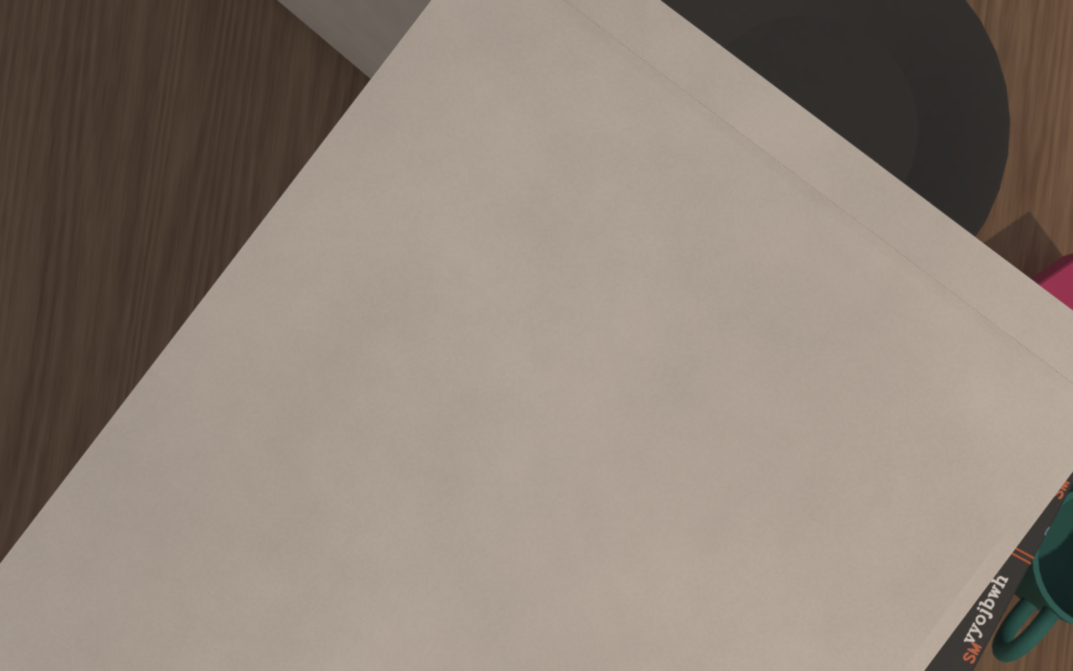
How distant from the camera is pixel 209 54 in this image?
1.04 metres

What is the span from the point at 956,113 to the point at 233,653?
28.33 inches

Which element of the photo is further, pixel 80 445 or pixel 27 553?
pixel 80 445

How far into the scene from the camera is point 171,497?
413 mm

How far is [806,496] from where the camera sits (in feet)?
1.35

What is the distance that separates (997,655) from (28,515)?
1.780 feet

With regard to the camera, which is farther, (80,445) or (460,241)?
(80,445)

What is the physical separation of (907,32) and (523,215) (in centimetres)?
67.3

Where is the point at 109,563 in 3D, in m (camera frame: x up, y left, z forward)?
(-0.051, 0.096, 0.412)

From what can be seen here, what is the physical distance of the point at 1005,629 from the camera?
1008 millimetres

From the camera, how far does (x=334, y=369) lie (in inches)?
16.29

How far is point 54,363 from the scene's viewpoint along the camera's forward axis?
1039 millimetres

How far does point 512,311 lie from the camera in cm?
41.4

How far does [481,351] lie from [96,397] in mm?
669

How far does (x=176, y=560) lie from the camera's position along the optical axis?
412 mm

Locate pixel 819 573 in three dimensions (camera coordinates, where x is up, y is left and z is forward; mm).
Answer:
(-54, -64, 412)

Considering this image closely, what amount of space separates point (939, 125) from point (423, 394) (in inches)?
26.97

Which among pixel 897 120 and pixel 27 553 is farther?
pixel 897 120

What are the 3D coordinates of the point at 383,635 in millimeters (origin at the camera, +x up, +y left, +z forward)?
(-67, 34, 412)

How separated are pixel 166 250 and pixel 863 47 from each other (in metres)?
0.41

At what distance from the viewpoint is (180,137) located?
3.424 ft
